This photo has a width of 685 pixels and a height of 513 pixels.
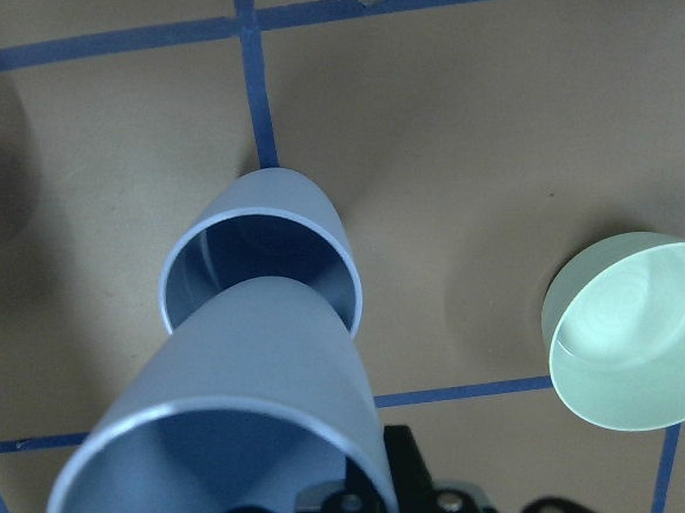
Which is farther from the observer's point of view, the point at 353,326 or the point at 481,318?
the point at 481,318

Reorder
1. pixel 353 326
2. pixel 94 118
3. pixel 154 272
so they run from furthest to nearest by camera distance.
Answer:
pixel 154 272 → pixel 94 118 → pixel 353 326

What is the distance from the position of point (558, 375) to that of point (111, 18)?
0.300m

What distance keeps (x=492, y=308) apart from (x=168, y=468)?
22.4cm

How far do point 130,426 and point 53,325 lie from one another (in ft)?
0.830

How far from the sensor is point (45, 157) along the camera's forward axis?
0.949ft

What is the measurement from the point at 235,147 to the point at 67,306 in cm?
14.4

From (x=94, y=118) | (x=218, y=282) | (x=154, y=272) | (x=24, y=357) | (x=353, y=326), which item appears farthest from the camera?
(x=24, y=357)

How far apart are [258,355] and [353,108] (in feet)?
0.598

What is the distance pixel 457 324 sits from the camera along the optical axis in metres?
0.339

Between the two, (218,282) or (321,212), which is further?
(218,282)

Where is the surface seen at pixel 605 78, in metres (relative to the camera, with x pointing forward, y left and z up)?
(0.281, -0.135, 0.091)

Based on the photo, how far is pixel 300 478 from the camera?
7.00 inches

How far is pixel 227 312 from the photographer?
0.534ft

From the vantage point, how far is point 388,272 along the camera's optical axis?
1.060 ft

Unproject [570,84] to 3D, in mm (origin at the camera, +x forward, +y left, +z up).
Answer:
(282, -117, 89)

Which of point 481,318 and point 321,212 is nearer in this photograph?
point 321,212

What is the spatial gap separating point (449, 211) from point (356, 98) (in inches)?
3.20

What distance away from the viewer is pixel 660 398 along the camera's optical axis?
0.329m

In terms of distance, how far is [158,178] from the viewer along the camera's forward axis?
0.296 metres

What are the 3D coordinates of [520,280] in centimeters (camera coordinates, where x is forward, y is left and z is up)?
(32.8, -10.6, -1.4)

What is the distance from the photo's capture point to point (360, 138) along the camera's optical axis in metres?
0.290

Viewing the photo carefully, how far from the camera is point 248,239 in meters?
0.293
